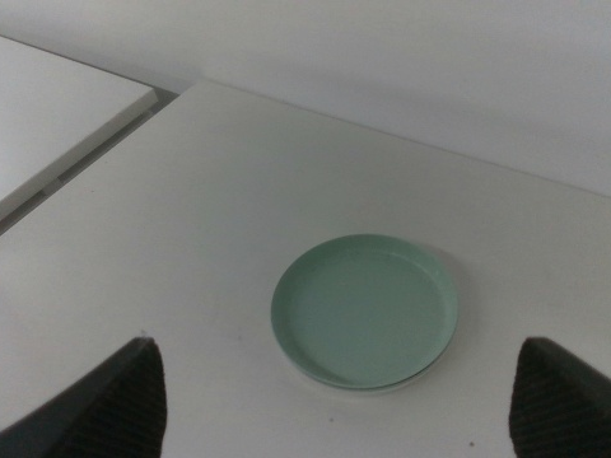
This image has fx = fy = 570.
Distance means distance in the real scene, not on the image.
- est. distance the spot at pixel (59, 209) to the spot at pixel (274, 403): 16.8 inches
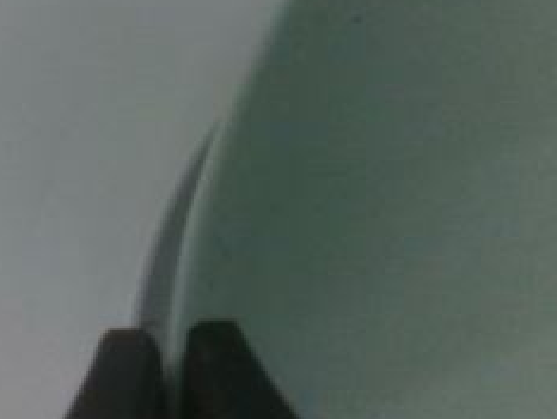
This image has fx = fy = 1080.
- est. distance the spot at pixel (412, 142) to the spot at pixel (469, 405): 1.5 inches
